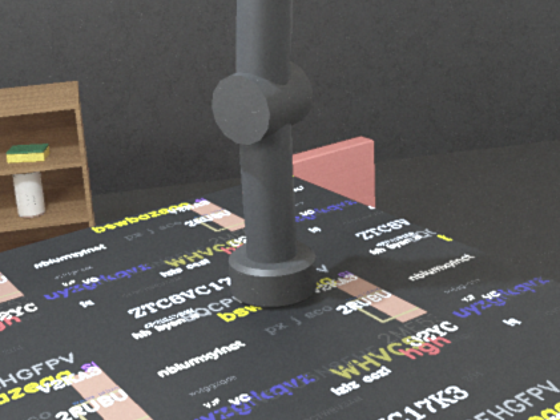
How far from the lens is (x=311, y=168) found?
2.46 meters

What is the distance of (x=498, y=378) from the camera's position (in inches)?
26.03

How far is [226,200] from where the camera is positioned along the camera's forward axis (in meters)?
1.01

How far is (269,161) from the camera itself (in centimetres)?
73.6

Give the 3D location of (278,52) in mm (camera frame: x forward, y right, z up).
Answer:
(705, -1, 120)

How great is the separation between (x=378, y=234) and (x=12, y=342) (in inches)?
14.19

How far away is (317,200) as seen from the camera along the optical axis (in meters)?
1.00

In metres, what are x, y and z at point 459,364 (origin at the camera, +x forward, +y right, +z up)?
(0.679, 0.127, -0.110)

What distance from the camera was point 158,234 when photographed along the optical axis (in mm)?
928

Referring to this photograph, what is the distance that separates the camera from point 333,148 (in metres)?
2.51

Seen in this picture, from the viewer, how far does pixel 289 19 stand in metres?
0.70

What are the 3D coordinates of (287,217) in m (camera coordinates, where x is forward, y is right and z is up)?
(0.760, 0.006, -0.006)

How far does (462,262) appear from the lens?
0.84 metres
